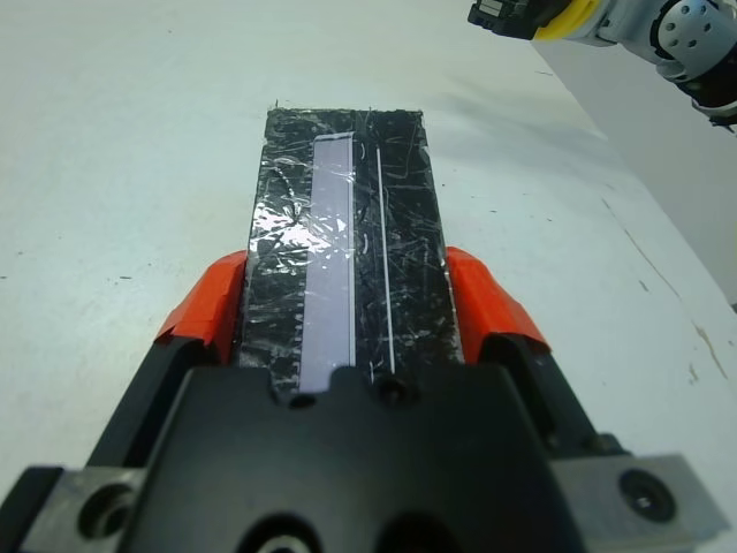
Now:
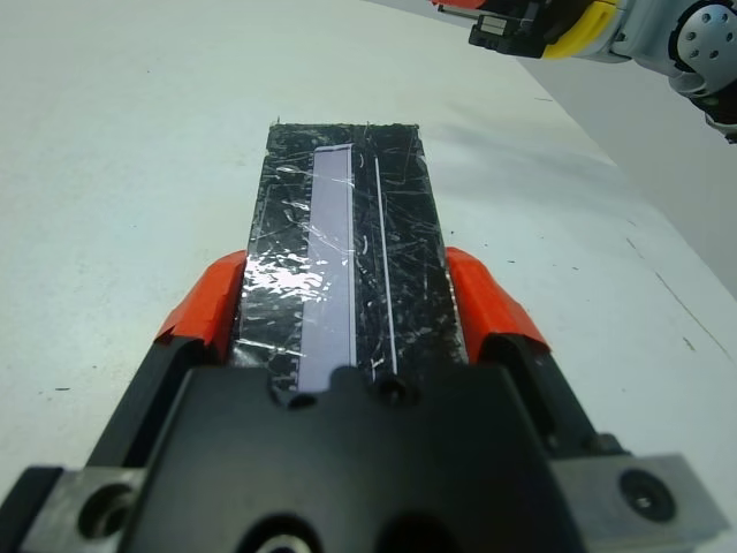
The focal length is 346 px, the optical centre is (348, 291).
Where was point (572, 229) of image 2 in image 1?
[556, 192]
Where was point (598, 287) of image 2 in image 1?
[573, 241]
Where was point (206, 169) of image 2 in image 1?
[227, 127]
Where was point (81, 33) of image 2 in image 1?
out of view
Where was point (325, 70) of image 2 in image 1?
[333, 39]
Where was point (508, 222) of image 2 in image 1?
[497, 184]
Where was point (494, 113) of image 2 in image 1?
[494, 85]
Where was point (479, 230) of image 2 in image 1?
[470, 189]
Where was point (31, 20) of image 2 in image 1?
out of view
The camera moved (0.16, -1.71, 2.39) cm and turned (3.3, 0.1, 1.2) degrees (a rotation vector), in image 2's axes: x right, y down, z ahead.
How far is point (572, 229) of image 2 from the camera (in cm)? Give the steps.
Match in image 1: (556, 192)
Lens distortion: small
With the camera's turn undone = (556, 192) rotated by (-3.3, -0.1, -1.2) degrees = (550, 209)
Shift in x = 550 - 572 = -22 px
Pixels from centre = 550 - 348 = 202 px
Depth = (focal length * move right - pixels from centre * move ahead) / shift = (346 * 0.16 - 202 * 2.39) / (-22) = (55.36 - 482.78) / (-22) = -427.42 / (-22) = 19.4 cm
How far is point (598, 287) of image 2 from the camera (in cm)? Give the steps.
Match in image 1: (573, 241)
Lens distortion: small
With the camera's turn undone = (573, 241) rotated by (-3.3, -0.1, -1.2) degrees = (570, 257)
Shift in y = 257 - 287 = -30 px
Pixels from centre = 257 - 291 = -34 px
Depth = (focal length * move down - pixels from centre * move ahead) / shift = (346 * (-1.71) - (-34) * 2.39) / (-30) = (-591.66 - (-81.26)) / (-30) = -510.4 / (-30) = 17.0 cm
